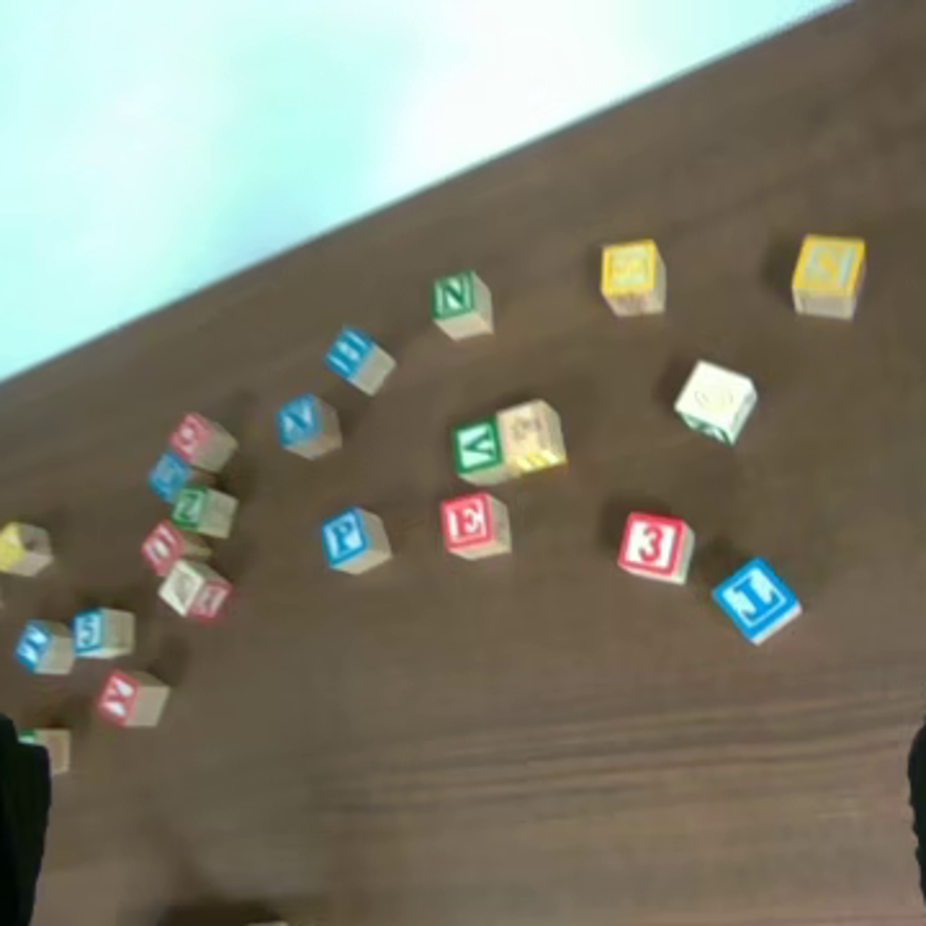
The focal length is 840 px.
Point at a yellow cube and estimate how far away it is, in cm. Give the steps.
Pixel: (631, 268)
Endpoints: (634, 243), (634, 315)
Span in the image = 315 - 243 = 72 px
Actual span ≈ 4.2 cm
Distance = focal length · actual span / span in the image = 840 · 4.2 / 72 = 49.0 cm
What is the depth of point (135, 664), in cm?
61.8
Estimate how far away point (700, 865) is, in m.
0.418
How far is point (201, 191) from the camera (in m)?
0.589
